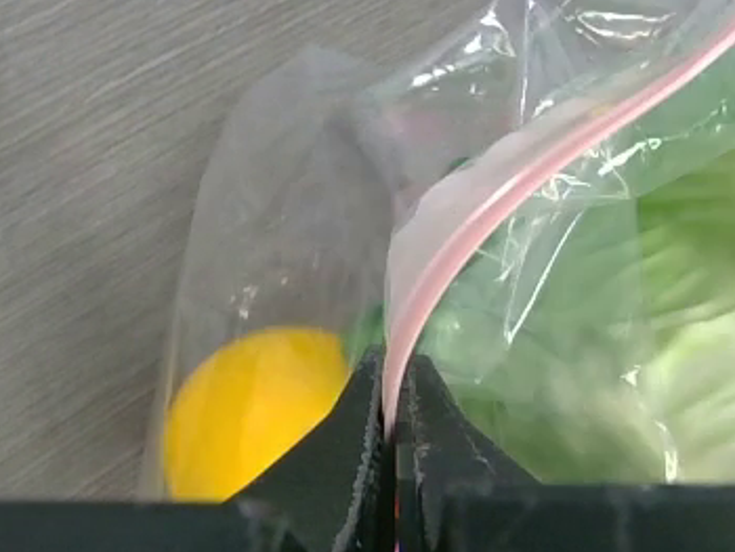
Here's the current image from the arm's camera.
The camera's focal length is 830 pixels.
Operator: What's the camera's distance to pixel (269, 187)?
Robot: around 12.8in
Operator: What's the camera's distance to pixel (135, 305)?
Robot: around 12.0in
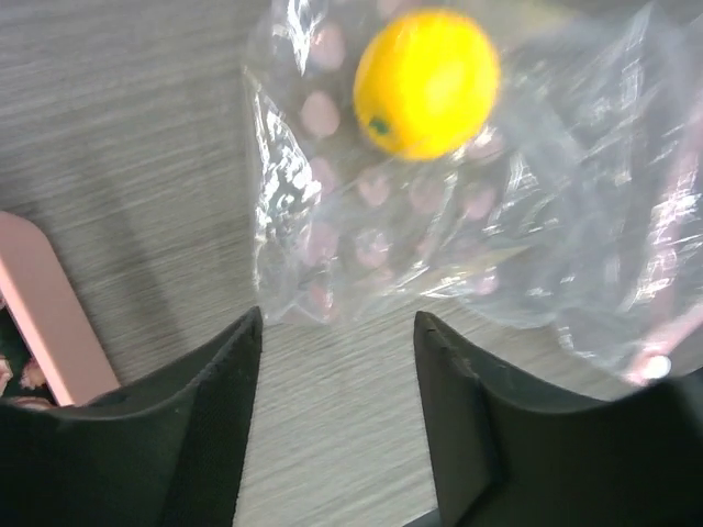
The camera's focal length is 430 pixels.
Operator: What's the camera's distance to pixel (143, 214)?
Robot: around 9.9in
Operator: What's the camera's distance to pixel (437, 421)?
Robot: around 4.5in
